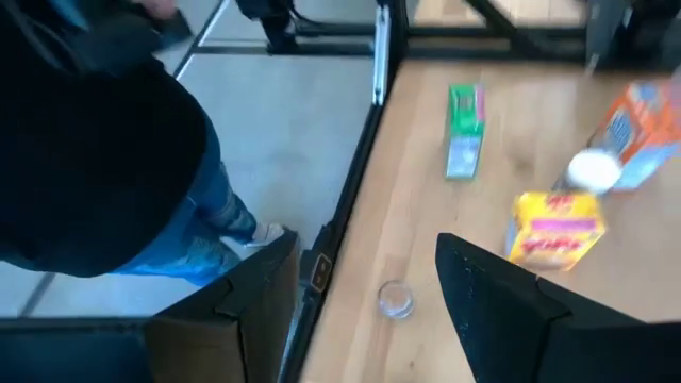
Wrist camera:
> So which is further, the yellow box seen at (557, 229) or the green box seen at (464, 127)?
The green box
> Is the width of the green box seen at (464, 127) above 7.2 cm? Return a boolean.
False
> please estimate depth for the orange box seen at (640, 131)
35.4 cm
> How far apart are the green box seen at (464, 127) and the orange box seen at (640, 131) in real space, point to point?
17.3 cm
